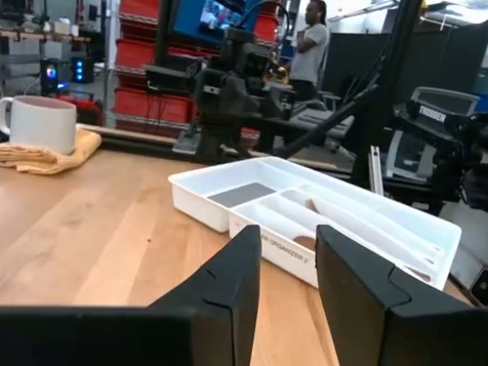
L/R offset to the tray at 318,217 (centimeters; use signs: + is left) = -7.8
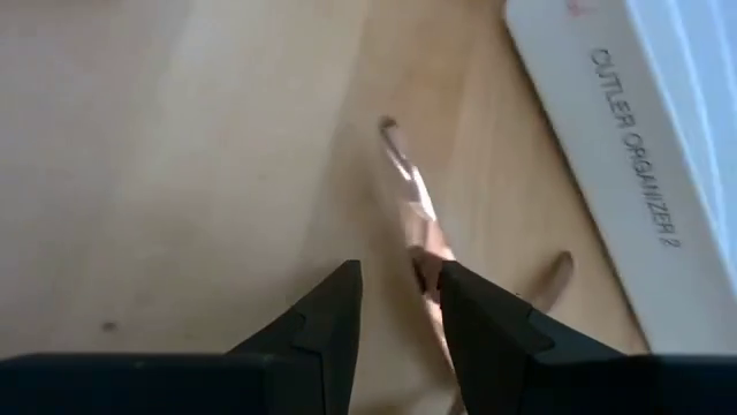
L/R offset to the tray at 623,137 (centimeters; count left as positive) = -8.9
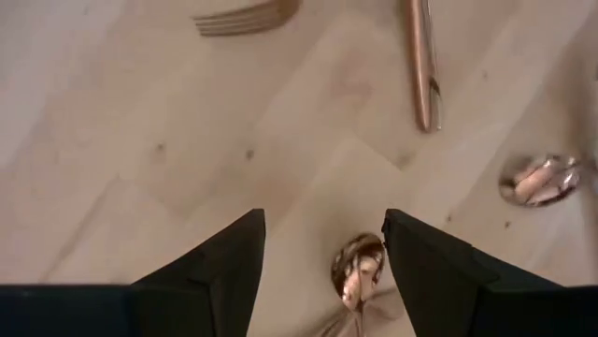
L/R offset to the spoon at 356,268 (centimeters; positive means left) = -2.4
